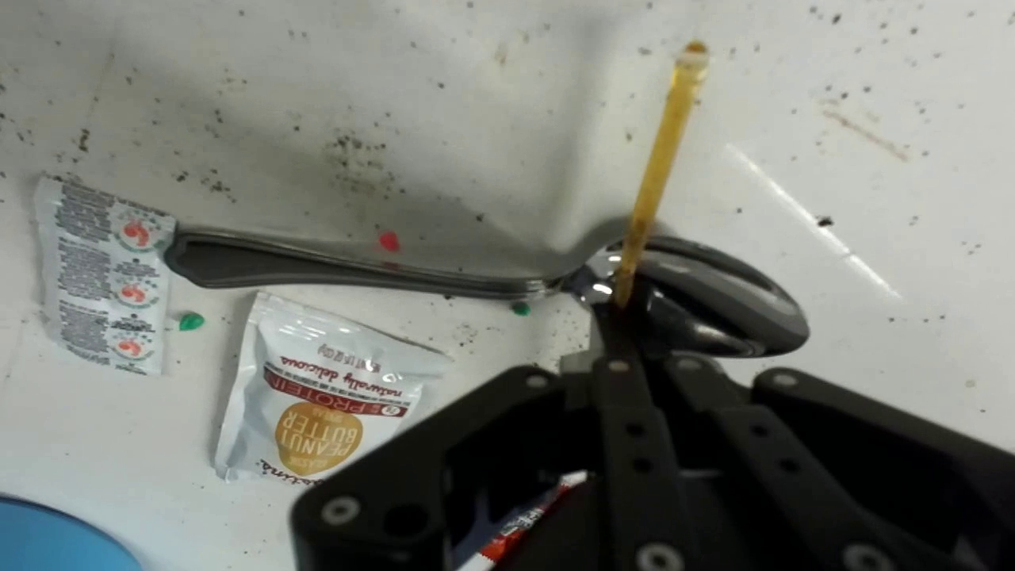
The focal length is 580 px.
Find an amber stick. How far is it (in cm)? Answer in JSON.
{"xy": [658, 173], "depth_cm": 15.8}
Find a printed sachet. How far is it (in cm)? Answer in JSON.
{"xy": [107, 277], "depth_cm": 18.8}
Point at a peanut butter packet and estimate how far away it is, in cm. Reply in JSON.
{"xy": [321, 388], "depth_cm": 20.7}
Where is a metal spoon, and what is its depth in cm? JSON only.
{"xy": [444, 281], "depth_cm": 18.4}
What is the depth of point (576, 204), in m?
0.17
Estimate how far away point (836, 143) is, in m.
0.15
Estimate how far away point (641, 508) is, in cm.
7.7
